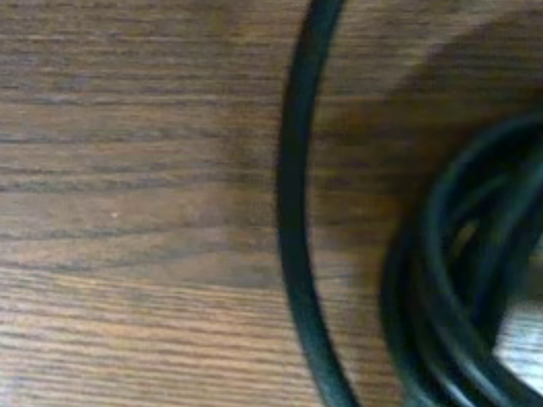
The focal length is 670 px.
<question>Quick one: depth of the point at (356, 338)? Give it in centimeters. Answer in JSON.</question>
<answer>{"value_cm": 14.2}</answer>
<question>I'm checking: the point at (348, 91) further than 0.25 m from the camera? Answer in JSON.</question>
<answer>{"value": false}</answer>
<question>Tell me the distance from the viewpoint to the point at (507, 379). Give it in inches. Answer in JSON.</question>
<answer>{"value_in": 4.7}</answer>
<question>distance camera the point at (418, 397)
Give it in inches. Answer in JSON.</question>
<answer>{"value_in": 5.0}</answer>
